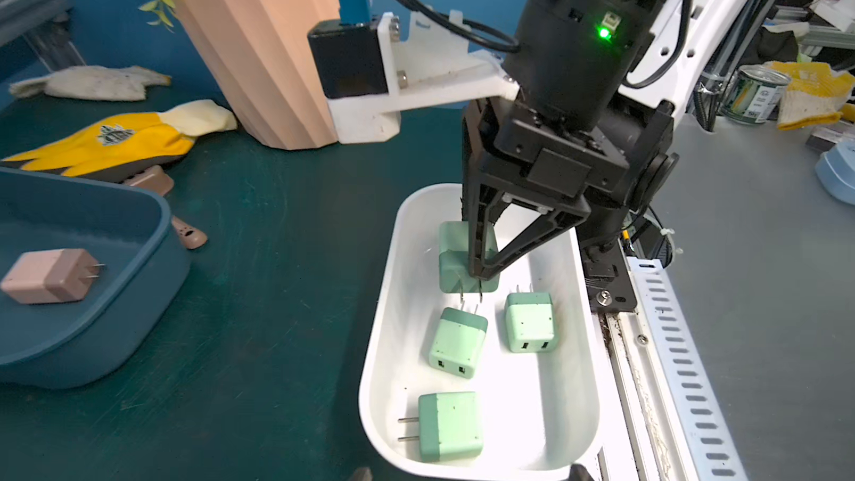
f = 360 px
Q: distance from fingertips to the green plug @ (527, 306)? Report lengths in meters. Roughly is fine. Number only.
A: 0.22
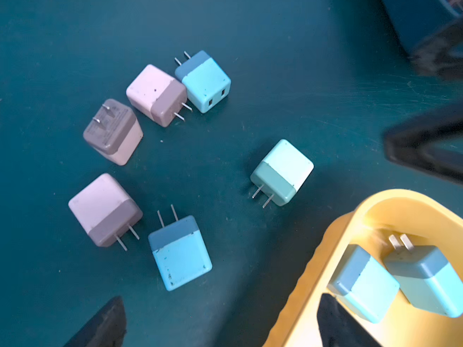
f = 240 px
Q: distance from fingertips to the light-blue plug @ (434, 289)? Report lengths in meters. Roughly is fine. Number only.
A: 0.19
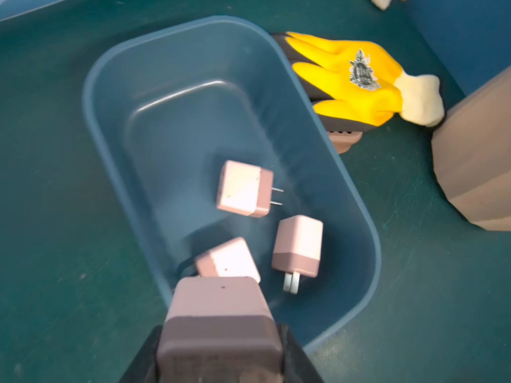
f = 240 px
Q: distance from fingertips to the yellow glove @ (359, 87)? Report lengths in meters. Roughly is fine. Number only.
A: 0.25
